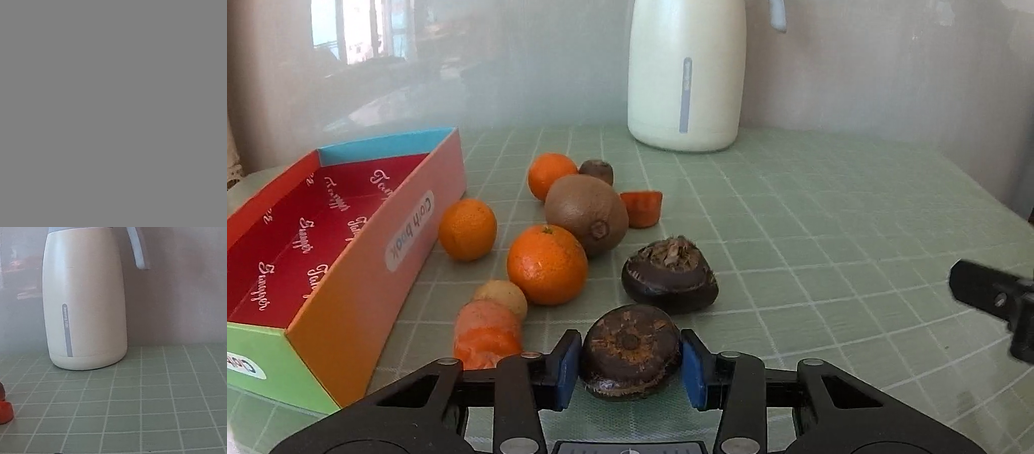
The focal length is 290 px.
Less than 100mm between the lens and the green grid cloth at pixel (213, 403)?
No

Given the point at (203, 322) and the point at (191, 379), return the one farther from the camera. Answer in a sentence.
Checking the point at (203, 322) against the point at (191, 379), the farther from the camera turns out to be the point at (203, 322).

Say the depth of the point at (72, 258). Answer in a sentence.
Seen from the camera, the point at (72, 258) lies at a depth of 404mm.

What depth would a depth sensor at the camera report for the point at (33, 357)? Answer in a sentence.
From where the picture was taken, the point at (33, 357) is about 526mm away.

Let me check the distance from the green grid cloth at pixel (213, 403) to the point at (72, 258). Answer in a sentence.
The green grid cloth at pixel (213, 403) and the point at (72, 258) are 267mm apart.

